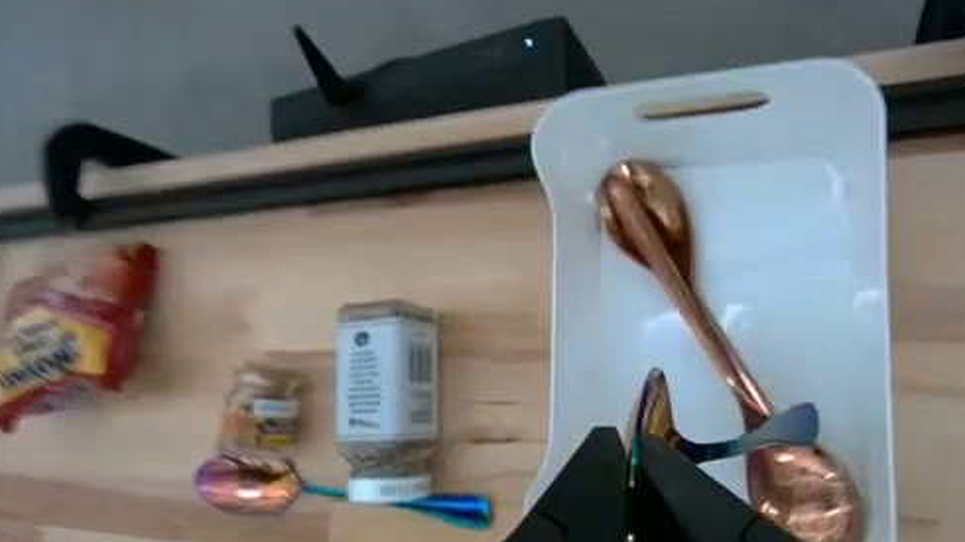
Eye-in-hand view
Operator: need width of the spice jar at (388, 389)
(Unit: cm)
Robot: 6 cm
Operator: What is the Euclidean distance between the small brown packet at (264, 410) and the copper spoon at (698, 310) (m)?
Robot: 0.26 m
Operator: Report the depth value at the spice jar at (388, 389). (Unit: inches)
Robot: 13 in
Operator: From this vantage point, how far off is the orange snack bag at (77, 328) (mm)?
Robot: 420 mm
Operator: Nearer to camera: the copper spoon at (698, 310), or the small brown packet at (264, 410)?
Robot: The copper spoon
